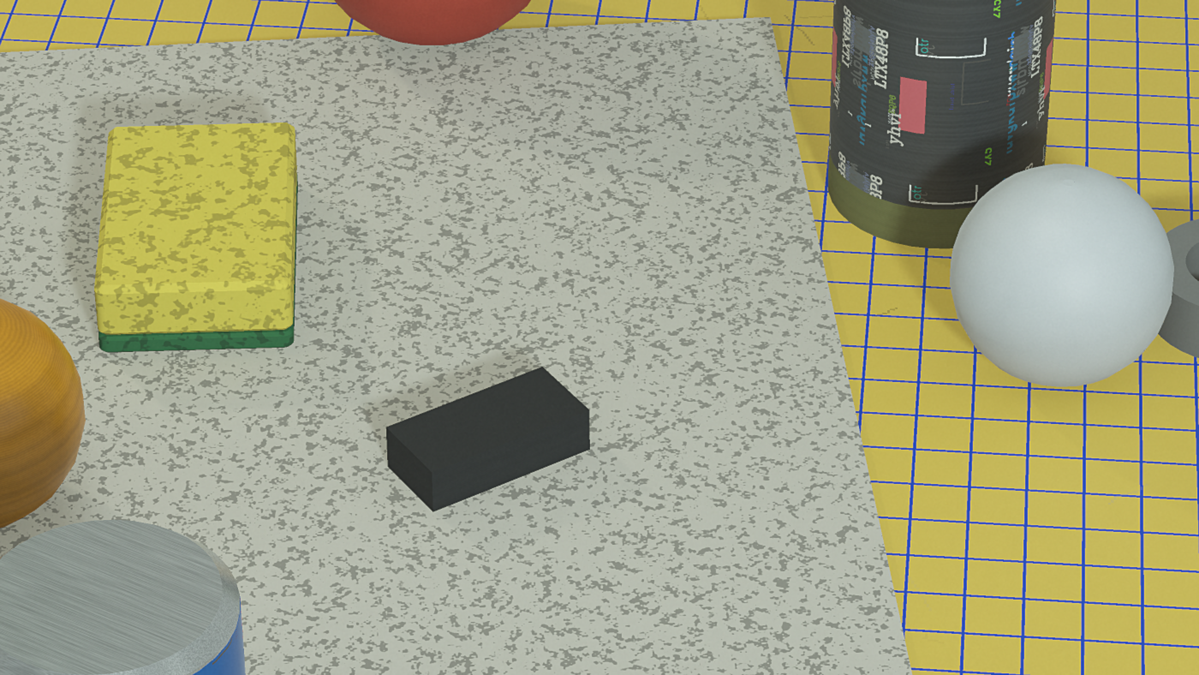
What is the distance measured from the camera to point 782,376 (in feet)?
4.25

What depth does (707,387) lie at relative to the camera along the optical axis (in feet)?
4.23

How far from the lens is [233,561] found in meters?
1.22

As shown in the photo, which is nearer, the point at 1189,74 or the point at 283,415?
the point at 283,415

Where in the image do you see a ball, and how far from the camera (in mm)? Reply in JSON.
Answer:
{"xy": [1062, 275], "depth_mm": 1249}

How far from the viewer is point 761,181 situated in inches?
54.32

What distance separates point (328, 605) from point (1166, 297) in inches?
10.49

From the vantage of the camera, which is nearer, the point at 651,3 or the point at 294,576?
the point at 294,576

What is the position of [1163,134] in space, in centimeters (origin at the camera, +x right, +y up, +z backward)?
(18.5, 6.7, -140.5)

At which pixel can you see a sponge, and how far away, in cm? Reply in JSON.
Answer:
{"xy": [198, 238], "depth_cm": 131.2}

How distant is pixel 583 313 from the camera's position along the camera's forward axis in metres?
1.32

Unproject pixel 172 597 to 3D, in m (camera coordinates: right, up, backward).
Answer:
(-0.101, -0.062, -1.019)

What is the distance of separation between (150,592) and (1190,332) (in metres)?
0.41

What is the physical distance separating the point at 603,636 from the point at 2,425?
178 mm

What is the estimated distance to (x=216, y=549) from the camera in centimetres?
122.8

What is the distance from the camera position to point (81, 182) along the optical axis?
1380 millimetres

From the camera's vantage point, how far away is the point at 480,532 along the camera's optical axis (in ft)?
4.05

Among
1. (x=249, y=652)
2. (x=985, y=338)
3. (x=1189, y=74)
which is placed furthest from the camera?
(x=1189, y=74)

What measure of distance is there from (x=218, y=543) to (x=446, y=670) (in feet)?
0.29
